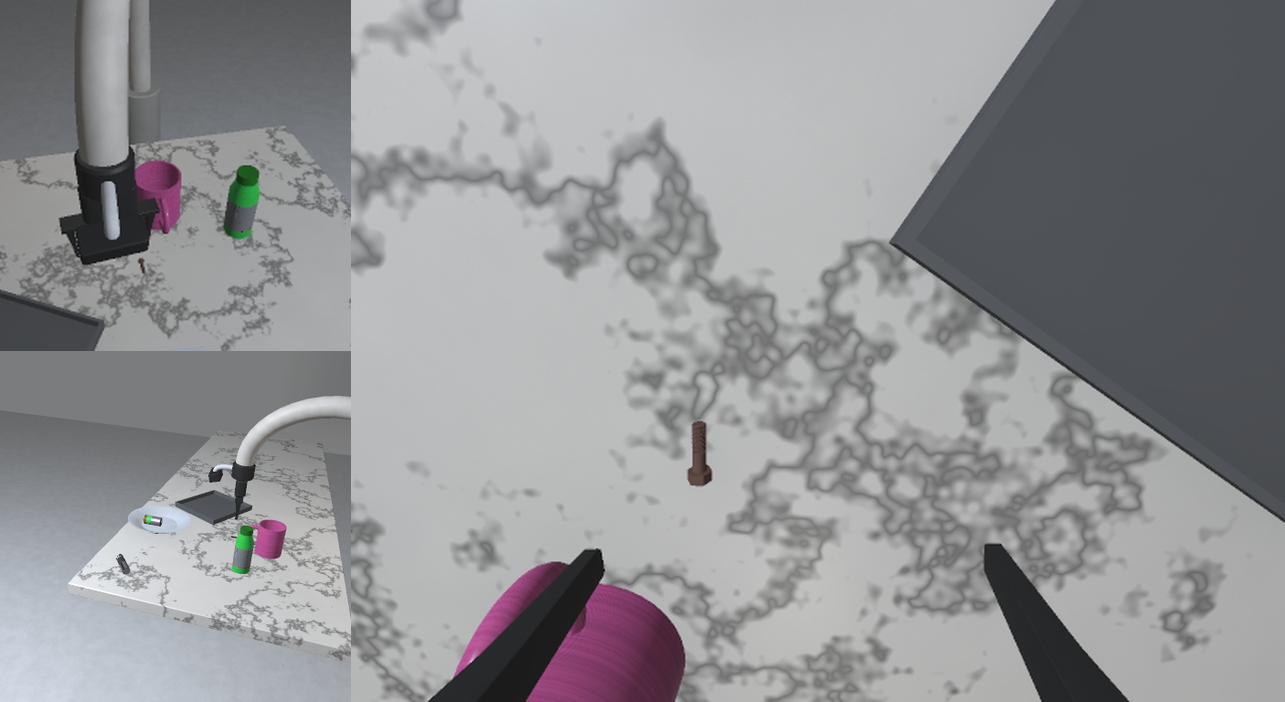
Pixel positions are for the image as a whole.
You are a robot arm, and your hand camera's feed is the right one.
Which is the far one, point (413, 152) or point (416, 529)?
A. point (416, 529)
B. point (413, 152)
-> A
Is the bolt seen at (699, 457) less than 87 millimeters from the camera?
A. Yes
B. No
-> B
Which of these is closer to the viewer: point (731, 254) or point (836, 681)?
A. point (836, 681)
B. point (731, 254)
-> B
